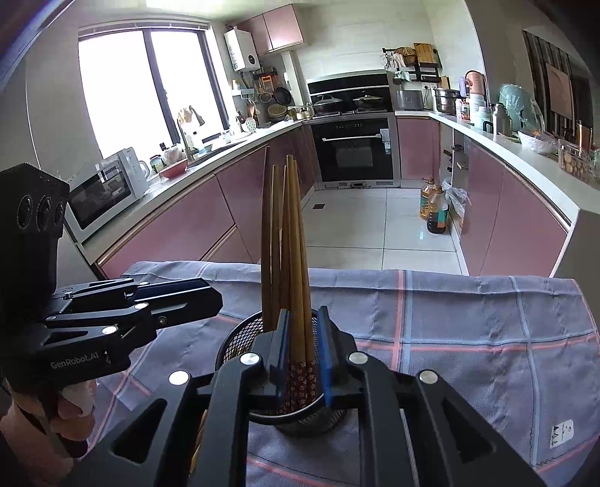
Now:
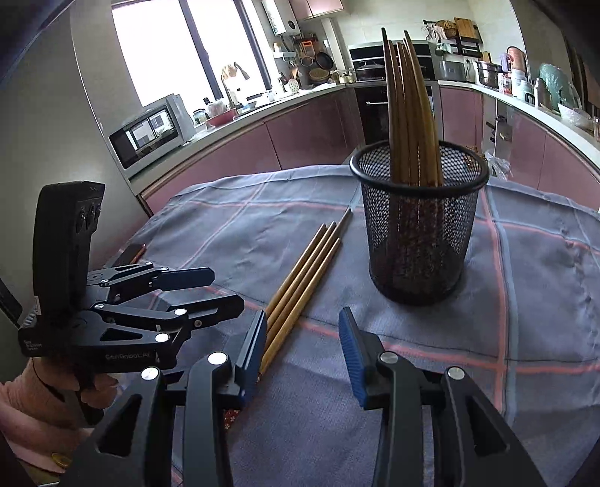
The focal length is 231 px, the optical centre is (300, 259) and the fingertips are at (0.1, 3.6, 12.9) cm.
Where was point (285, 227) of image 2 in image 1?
[205, 343]
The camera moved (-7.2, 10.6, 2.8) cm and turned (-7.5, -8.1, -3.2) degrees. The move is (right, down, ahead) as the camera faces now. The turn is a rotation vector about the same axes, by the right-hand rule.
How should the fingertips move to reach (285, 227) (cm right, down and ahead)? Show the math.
Same point in image 1: (205, 343)
Lens distortion: too large to triangulate
Depth by eye ≈ 27.0 cm
Right of the camera = (x − centre x) × depth / focal length = (285 − 300) × 27.0 / 231 = -1.8 cm
Down from the camera = (y − centre y) × depth / focal length = (227 − 259) × 27.0 / 231 = -3.7 cm
Offset = (right, down, depth) − fingertips = (-1.8, -3.7, 27.0) − (0.1, 3.6, 12.9) = (-1.9, -7.3, 14.1) cm
Between the fingers? no
